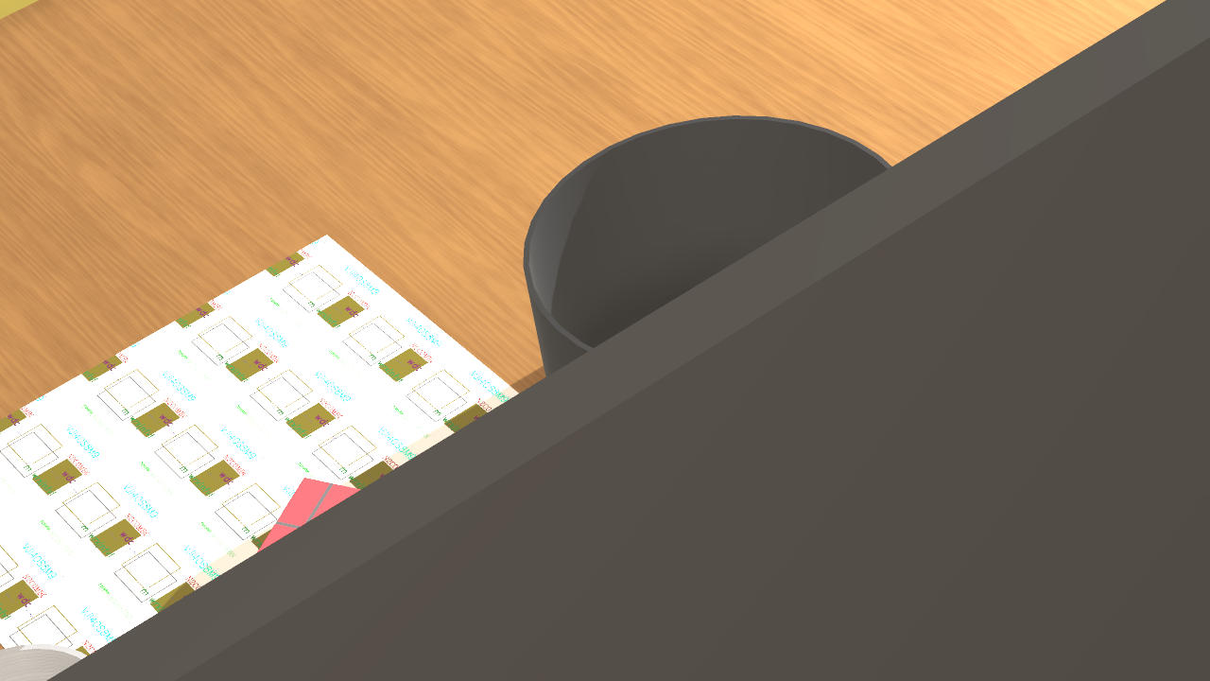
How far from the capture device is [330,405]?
1429mm

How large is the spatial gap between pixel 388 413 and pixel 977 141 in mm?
765

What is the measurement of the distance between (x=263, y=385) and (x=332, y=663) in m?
0.844

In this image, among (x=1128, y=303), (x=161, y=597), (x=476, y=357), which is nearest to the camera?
(x=1128, y=303)

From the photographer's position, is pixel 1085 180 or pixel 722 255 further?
pixel 722 255

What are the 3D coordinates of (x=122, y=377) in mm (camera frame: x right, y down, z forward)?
(-267, 21, 1464)

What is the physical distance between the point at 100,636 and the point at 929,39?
0.629 meters

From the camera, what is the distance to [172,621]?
0.595 metres

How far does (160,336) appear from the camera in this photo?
4.876ft

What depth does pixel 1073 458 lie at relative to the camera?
0.777 m

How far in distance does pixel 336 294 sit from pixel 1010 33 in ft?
1.456

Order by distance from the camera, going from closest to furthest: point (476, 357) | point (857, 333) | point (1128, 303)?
point (857, 333), point (1128, 303), point (476, 357)

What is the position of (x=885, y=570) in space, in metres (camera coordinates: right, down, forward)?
(0.079, 0.065, 0.743)

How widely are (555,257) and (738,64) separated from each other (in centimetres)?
29.1

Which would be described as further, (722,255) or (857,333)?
(722,255)

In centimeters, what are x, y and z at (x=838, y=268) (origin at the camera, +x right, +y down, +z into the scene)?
(5.8, -1.8, 65.9)

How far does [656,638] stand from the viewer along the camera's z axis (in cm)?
69.0

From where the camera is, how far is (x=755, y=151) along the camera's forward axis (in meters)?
1.400

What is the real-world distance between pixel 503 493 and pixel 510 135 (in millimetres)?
979

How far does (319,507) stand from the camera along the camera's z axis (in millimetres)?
1270

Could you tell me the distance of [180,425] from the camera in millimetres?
1430

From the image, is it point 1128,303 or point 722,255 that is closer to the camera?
point 1128,303

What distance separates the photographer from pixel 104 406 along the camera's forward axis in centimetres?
144.8
